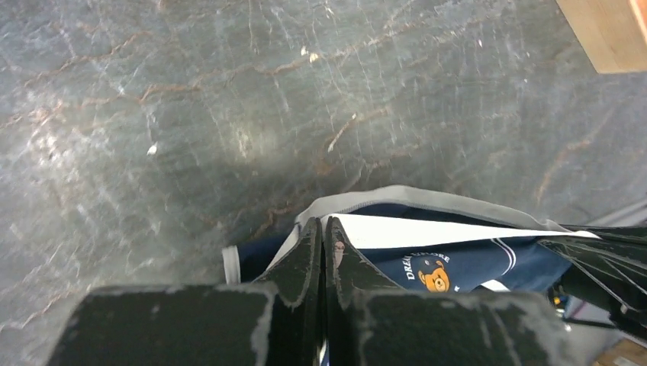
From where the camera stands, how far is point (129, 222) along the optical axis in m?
0.178

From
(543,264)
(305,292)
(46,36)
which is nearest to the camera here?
(305,292)

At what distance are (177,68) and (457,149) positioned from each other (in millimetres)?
232

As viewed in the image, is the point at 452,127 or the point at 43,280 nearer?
the point at 43,280

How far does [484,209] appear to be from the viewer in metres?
0.300

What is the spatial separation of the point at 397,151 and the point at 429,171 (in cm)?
4.1

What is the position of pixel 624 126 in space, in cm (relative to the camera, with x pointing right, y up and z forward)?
(41.6, 8.0, 45.9)

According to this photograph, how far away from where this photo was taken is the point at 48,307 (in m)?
0.168

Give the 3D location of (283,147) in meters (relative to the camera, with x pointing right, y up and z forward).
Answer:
(-0.029, 0.023, 0.213)

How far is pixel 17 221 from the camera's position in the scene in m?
0.155

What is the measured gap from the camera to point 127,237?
7.06 inches

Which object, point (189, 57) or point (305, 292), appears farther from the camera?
point (189, 57)

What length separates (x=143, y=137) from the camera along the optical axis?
0.568 feet

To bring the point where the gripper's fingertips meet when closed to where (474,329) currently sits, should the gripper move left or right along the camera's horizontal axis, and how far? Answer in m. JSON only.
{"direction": "right", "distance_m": 0.016}

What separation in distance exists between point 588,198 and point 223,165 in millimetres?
493

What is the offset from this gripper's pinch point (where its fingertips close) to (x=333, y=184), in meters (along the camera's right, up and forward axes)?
(0.005, 0.018, 0.089)

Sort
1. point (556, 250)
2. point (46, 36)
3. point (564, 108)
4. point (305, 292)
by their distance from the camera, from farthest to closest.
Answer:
1. point (564, 108)
2. point (556, 250)
3. point (46, 36)
4. point (305, 292)

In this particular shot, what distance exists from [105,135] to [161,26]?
0.062 meters

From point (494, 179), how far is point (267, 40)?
10.22 inches

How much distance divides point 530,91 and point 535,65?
2.5 cm

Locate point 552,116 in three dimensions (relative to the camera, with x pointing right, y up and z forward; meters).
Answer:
(0.247, 0.075, 0.361)

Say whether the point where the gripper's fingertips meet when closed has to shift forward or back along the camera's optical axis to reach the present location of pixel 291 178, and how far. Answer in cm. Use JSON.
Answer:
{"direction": "forward", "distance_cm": 7.2}

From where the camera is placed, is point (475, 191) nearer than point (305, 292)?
No

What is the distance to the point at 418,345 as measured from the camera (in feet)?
0.100

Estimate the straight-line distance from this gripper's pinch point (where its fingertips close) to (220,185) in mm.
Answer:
82

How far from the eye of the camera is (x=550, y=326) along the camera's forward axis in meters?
0.031

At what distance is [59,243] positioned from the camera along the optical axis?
165 millimetres
